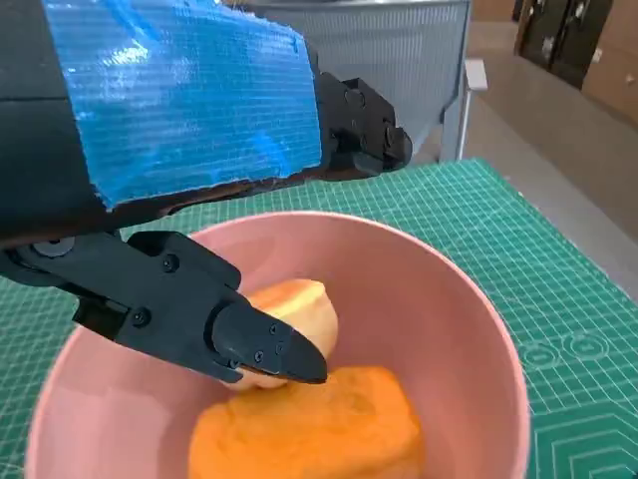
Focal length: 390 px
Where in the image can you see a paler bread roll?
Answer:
[293, 314]
